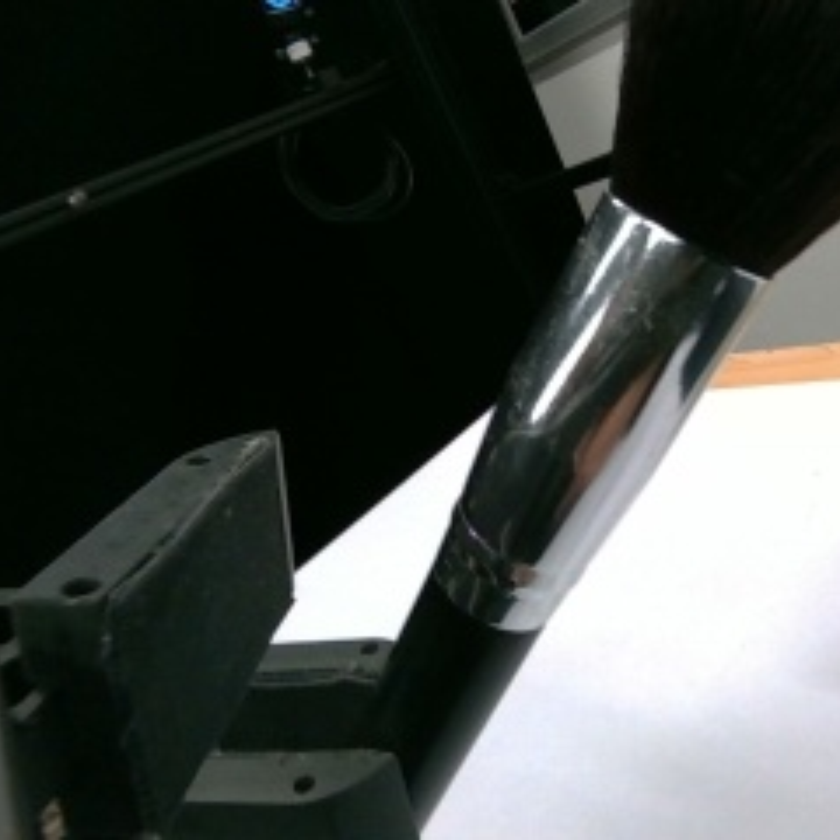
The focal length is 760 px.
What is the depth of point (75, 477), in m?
1.186
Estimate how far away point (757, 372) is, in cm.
58.3
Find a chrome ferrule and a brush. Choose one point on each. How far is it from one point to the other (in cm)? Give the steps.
Chrome ferrule: pixel (642, 323), depth ≈ 7.8 cm
Brush: pixel (785, 96), depth ≈ 6.6 cm
Gap across the image ≈ 2.1 cm
Depth gap = 7.8 - 6.6 = 1.2 cm
Distance = sqrt(gap across the image^2 + depth gap^2) = sqrt(2.1^2 + 1.2^2) = 2.4 cm
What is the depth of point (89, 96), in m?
1.191
